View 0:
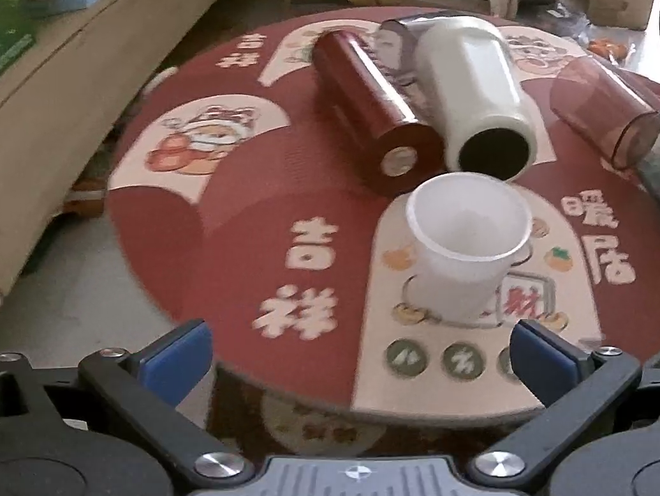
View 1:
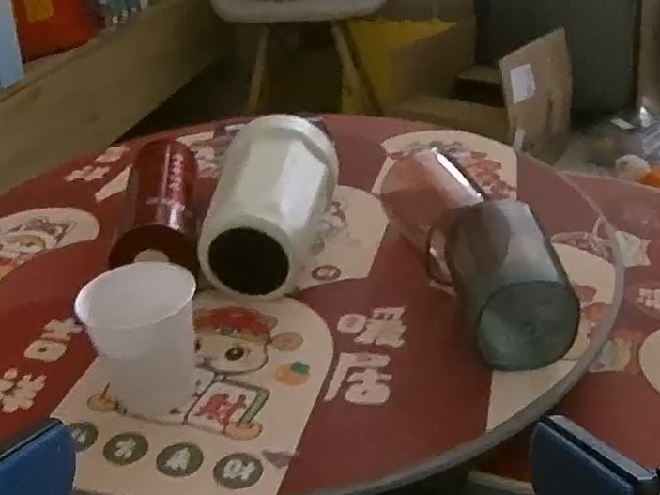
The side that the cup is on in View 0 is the right.
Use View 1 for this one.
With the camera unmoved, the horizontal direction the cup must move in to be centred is right.
